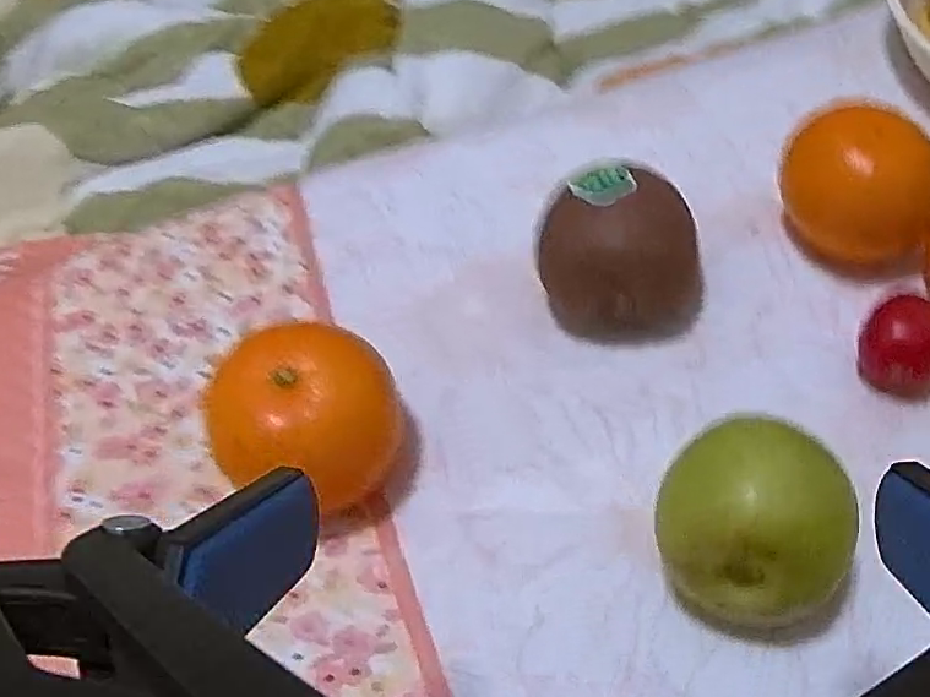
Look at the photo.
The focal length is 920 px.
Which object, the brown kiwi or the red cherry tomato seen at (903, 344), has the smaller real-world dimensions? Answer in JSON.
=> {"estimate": "red cherry tomato"}
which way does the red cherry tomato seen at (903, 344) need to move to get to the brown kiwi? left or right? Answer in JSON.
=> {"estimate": "left"}
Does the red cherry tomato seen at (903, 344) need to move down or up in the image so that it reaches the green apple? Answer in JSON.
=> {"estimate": "down"}
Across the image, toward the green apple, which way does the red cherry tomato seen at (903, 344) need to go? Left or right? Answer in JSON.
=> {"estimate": "left"}
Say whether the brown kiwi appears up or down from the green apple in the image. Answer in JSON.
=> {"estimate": "up"}
